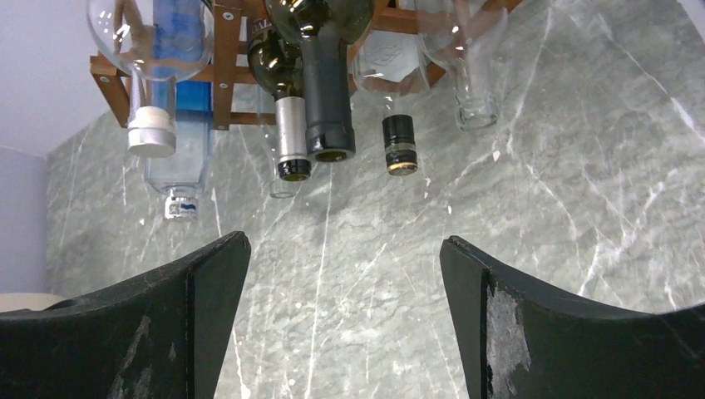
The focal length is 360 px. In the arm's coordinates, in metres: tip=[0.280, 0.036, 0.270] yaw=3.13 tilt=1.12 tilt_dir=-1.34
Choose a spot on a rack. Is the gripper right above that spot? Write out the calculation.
Rack: at (392, 20)
Going straight down, the gripper lands at: (465, 258)
Gap right in the image ≈ -0.023 m
Gap up in the image ≈ 0.195 m
Image right, in the arm's axes = (cos(yaw), sin(yaw)) = (cos(3.13), sin(3.13)) = (-1.000, 0.012)
Image up, in the arm's axes = (-sin(yaw), cos(yaw)) = (-0.012, -1.000)
Move = gap right × image right + gap up × image up = -0.023 × (-1.000, 0.012) + 0.195 × (-0.012, -1.000) = (0.021, -0.195) m
Target = tip + move = (0.280, 0.036) + (0.021, -0.195) = (0.301, -0.159) m
Length of the move = √(0.021² + (-0.195)²) = 0.196 m
Lined up (within 0.02 m)? 0.196 ≥ 0.02, so no
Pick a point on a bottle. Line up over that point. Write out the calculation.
Bottle: at (319, 24)
Going straight down, the gripper lands at: (465, 258)
Gap right in the image ≈ -0.038 m
Gap up in the image ≈ 0.137 m
Image right, in the arm's axes = (cos(yaw), sin(yaw)) = (cos(3.13), sin(3.13)) = (-1.000, 0.012)
Image up, in the arm's axes = (-sin(yaw), cos(yaw)) = (-0.012, -1.000)
Move = gap right × image right + gap up × image up = -0.038 × (-1.000, 0.012) + 0.137 × (-0.012, -1.000) = (0.036, -0.137) m
Target = tip + move = (0.280, 0.036) + (0.036, -0.137) = (0.316, -0.101) m
Length of the move = √(0.036² + (-0.137)²) = 0.142 m
Lined up before moving (within 0.02 m)? 0.142 ≥ 0.02, so no
